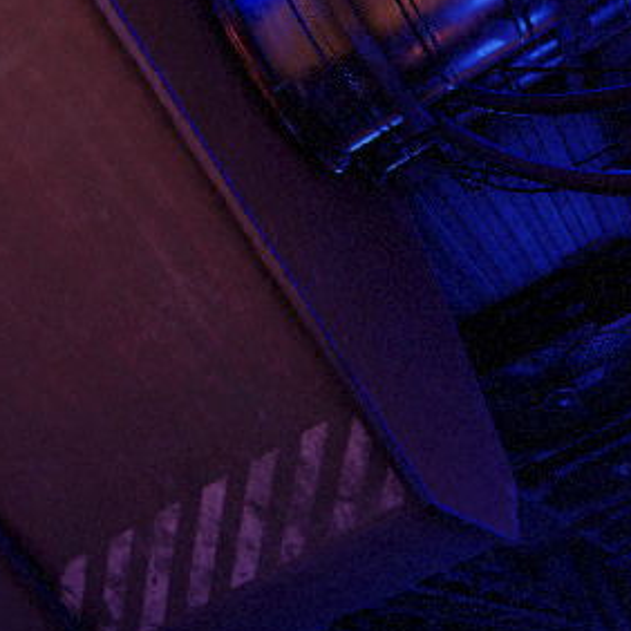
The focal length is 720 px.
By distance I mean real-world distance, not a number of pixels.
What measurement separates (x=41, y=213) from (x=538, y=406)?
1112 cm

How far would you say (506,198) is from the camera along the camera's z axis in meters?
10.3

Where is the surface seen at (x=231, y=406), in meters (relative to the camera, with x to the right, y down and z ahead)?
(-0.50, 0.60, 4.89)

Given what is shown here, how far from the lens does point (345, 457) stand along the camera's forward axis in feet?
15.7

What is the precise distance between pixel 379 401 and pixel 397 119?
2800 millimetres

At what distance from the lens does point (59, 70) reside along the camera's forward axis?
4.58 metres

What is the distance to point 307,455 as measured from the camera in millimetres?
4845

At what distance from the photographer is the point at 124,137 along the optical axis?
459 centimetres

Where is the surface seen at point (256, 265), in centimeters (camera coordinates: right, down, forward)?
(-32, -30, 459)

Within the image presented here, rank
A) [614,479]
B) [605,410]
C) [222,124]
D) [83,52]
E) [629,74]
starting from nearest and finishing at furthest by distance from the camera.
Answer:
[83,52] → [222,124] → [629,74] → [605,410] → [614,479]

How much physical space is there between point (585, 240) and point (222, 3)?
25.5 ft

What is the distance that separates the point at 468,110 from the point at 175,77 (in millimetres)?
3683

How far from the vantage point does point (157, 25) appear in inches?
187

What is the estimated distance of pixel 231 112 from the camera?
5.11m

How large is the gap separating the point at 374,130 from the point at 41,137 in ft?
8.97

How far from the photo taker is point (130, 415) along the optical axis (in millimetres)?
5089

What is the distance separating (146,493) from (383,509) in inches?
64.9

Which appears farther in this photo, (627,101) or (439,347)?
(439,347)

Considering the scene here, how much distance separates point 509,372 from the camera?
40.5ft

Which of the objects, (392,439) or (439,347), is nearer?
(392,439)

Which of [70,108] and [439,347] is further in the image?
[439,347]

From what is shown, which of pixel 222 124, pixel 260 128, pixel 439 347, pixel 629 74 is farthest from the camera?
pixel 629 74

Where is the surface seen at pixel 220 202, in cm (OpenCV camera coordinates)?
(-52, -67, 454)
